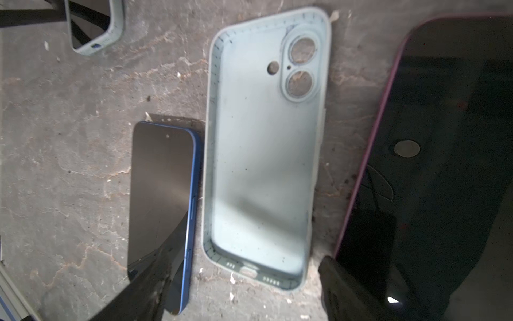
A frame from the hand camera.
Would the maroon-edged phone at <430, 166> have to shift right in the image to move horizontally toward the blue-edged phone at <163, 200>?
no
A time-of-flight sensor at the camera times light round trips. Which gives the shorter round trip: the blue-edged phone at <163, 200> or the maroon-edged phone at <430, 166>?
the maroon-edged phone
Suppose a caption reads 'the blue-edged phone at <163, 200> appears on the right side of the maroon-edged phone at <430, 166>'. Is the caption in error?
yes
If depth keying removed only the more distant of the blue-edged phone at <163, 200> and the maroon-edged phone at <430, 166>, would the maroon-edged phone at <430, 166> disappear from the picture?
no
